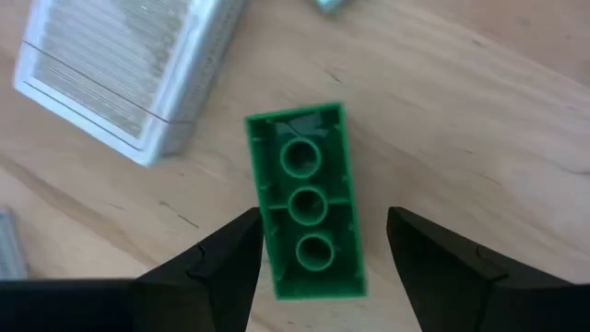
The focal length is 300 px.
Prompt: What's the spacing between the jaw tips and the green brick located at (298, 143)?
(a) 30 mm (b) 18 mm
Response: (a)

